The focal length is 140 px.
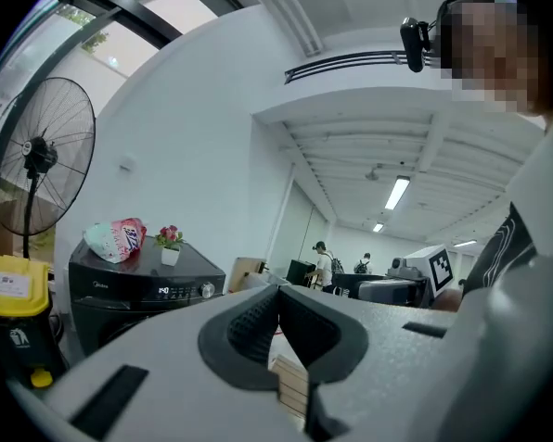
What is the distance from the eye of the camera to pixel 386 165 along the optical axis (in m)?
1.827

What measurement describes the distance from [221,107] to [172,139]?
2.025 ft

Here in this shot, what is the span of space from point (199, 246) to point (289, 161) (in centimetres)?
192.9

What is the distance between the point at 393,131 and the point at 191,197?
238.6cm

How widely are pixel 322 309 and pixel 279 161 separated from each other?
2.258 meters

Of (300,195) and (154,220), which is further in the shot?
(300,195)

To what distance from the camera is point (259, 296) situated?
0.288ft

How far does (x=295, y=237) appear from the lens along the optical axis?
3.405 metres

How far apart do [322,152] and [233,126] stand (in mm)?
1583

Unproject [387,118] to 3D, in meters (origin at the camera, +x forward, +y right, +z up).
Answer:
(1.126, 1.277, 1.178)

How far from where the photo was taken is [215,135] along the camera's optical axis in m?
1.163

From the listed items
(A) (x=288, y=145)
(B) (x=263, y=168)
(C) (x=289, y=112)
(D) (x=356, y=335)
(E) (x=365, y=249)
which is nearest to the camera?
(D) (x=356, y=335)

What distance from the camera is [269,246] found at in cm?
226.5

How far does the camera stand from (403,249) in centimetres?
423.6

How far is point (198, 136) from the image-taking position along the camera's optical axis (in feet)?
3.378

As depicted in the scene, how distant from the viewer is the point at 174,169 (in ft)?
3.112

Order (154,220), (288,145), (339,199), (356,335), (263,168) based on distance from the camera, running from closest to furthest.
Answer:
1. (356,335)
2. (154,220)
3. (263,168)
4. (288,145)
5. (339,199)

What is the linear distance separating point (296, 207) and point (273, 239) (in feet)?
3.722

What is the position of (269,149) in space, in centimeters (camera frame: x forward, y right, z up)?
(184.0, -9.7, 101.0)

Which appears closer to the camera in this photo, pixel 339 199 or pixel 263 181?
pixel 263 181

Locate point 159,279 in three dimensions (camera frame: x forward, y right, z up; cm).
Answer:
(35.7, -38.1, -19.3)

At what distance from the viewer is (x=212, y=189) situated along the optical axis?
1285mm

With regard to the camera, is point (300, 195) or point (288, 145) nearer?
point (288, 145)
